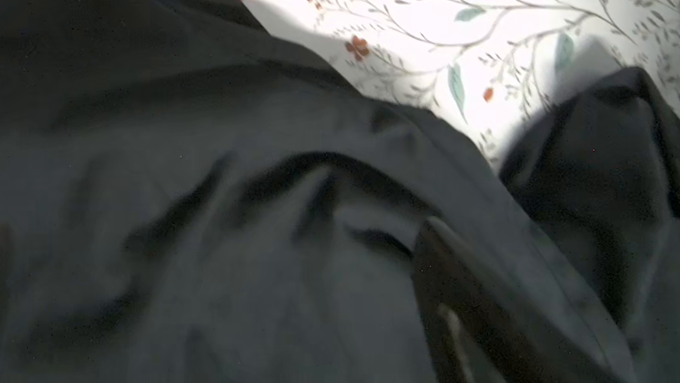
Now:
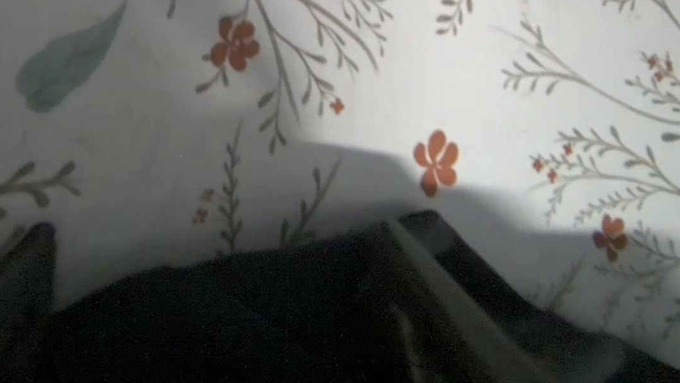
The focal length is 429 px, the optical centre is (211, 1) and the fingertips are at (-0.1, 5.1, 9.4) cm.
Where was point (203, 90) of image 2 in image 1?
out of view
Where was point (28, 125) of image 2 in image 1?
out of view
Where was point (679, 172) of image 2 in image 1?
[407, 23]
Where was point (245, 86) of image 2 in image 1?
out of view
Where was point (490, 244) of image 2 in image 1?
[278, 31]
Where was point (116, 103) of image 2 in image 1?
out of view
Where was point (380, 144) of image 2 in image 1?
out of view
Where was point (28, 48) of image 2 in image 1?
out of view
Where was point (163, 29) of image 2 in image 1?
out of view
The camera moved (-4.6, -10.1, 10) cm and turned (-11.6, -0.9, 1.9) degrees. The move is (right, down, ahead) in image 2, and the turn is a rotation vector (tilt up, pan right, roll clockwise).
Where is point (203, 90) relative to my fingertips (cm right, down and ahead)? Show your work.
Match in image 1: out of view, so can't triangulate
Estimated depth ~ 11.0 cm
Right of the camera ~ -0.2 cm
Down from the camera ~ 2.1 cm
Offset = (right, down, depth) - fingertips = (-0.2, 2.1, 11.0) - (-0.1, 5.1, 9.4) = (-0.1, -3.0, 1.6) cm
Between the fingers? no
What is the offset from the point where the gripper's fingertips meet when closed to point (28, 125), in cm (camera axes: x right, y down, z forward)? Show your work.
Match in image 1: out of view, so can't triangulate
Estimated depth ~ 9.9 cm
Right of the camera ~ -4.2 cm
Down from the camera ~ 2.7 cm
Offset = (right, down, depth) - fingertips = (-4.2, 2.7, 9.9) - (-0.1, 5.1, 9.4) = (-4.1, -2.4, 0.5) cm
Between the fingers? no
